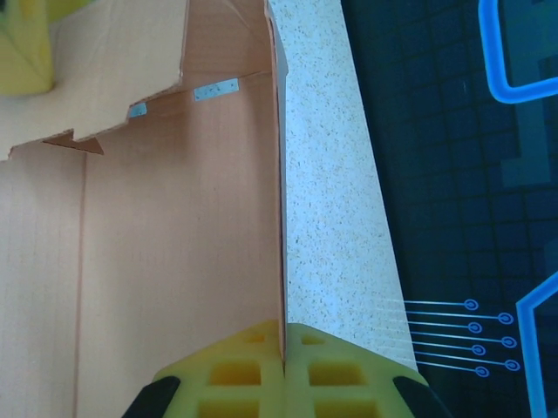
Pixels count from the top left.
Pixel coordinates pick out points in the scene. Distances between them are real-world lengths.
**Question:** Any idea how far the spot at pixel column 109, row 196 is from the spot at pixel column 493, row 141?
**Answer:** Straight-line distance, the spot at pixel column 109, row 196 to the spot at pixel column 493, row 141: 0.425 m.

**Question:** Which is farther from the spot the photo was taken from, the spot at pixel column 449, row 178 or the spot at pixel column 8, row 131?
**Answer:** In terms of distance to the camera, between the spot at pixel column 449, row 178 and the spot at pixel column 8, row 131 the larger belongs to the spot at pixel column 449, row 178.

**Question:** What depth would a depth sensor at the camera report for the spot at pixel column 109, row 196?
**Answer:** The range from the camera to the spot at pixel column 109, row 196 is 0.143 m.

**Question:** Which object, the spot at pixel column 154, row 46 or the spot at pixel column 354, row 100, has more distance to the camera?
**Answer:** When the spot at pixel column 154, row 46 and the spot at pixel column 354, row 100 are compared by camera distance, the farther is the spot at pixel column 354, row 100.

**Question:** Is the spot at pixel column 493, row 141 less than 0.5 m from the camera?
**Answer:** yes

